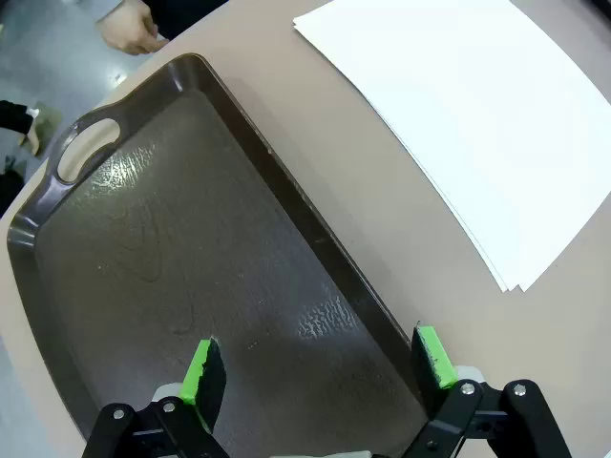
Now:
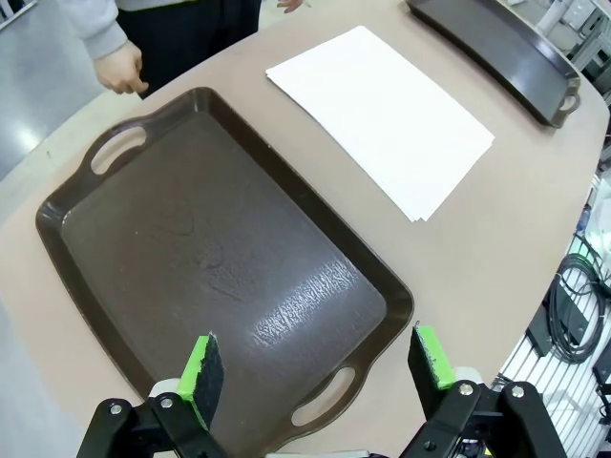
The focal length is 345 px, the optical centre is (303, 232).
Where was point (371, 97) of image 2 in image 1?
[463, 63]
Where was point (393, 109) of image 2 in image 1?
[498, 84]
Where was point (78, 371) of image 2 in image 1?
[53, 408]
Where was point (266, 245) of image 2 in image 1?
[257, 313]
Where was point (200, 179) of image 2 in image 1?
[176, 197]
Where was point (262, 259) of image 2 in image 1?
[248, 332]
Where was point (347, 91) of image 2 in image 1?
[422, 50]
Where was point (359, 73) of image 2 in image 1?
[444, 23]
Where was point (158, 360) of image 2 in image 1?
hidden
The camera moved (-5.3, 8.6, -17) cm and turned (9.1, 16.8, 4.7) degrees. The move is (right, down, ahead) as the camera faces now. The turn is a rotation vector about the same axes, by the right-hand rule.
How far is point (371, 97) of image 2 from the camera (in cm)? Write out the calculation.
In image 1: (463, 63)
Lens distortion: too large to triangulate
Estimated depth ≈ 47.1 cm
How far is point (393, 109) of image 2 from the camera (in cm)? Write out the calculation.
In image 1: (498, 84)
Lens distortion: too large to triangulate
Estimated depth ≈ 46.9 cm
